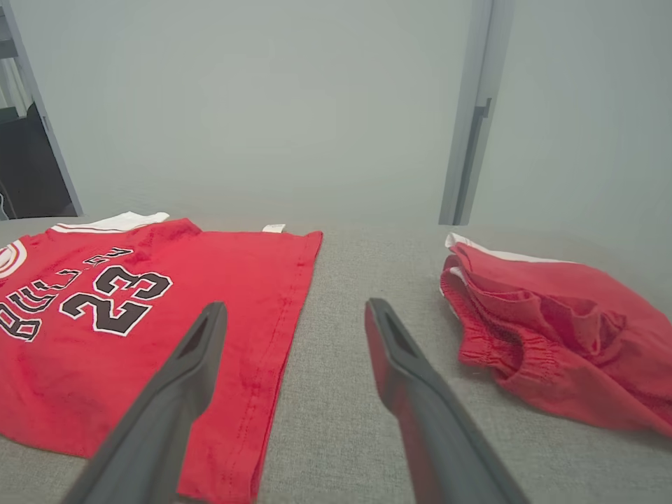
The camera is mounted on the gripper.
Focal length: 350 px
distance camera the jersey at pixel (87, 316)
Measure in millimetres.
283
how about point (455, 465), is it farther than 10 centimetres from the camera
No
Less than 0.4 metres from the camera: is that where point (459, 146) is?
No
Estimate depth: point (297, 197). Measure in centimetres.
84.6
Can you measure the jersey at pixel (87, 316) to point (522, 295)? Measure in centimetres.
35.0
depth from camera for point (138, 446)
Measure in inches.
2.2
